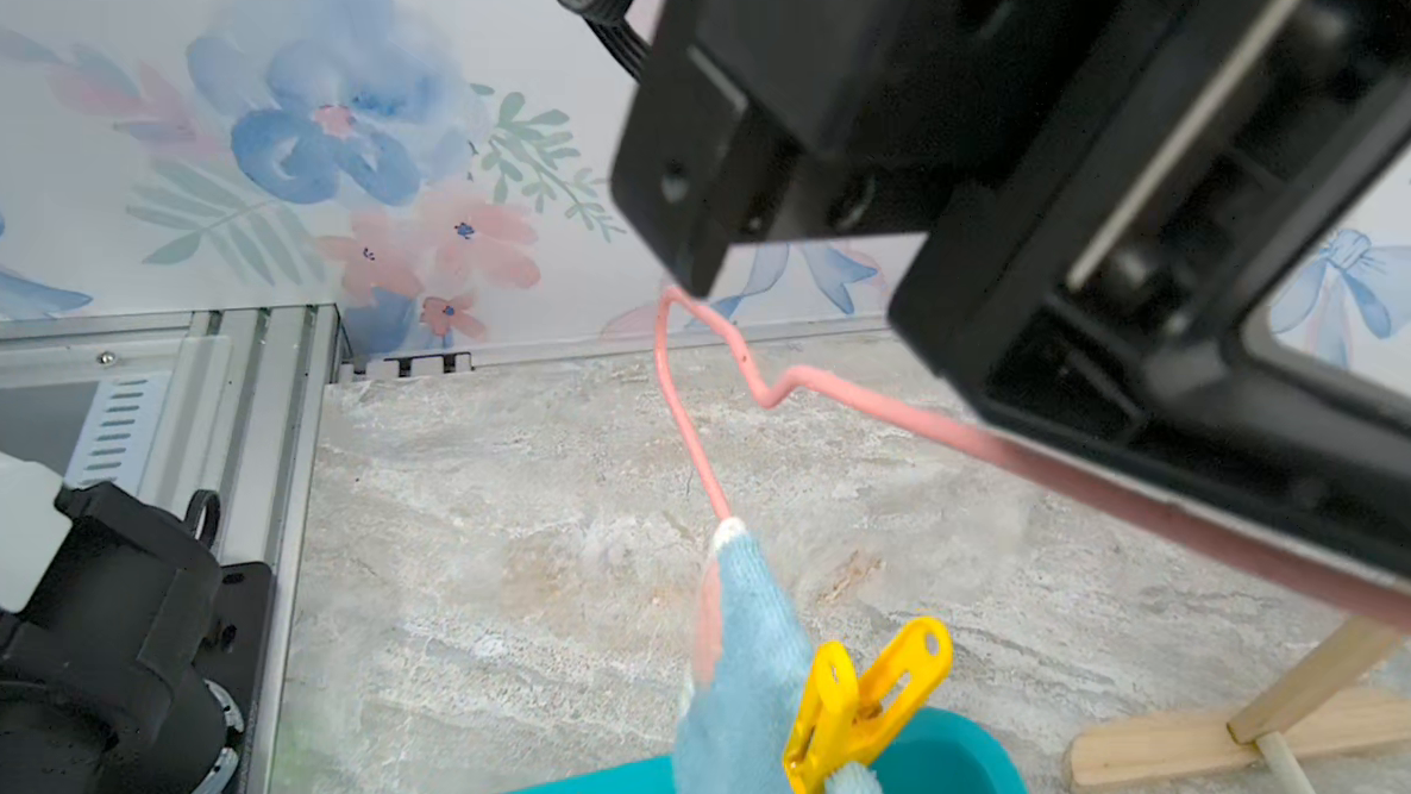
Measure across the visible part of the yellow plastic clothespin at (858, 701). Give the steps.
Real span ~ 2.3 cm
Opposite edges: (812, 662), (896, 734)
Span in pixels = sqrt((896 - 812)**2 + (734 - 662)**2) = 111 px
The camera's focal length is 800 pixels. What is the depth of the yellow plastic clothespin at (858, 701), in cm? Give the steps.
Depth = focal length * real span / span in pixels = 800 * 2.3 / 111 = 16.6 cm
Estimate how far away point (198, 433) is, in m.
0.49
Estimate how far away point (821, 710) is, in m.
0.17
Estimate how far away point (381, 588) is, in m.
0.45
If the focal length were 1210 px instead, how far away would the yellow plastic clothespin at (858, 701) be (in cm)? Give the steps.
Depth = focal length * real span / span in pixels = 1210 * 2.3 / 111 = 25.1 cm
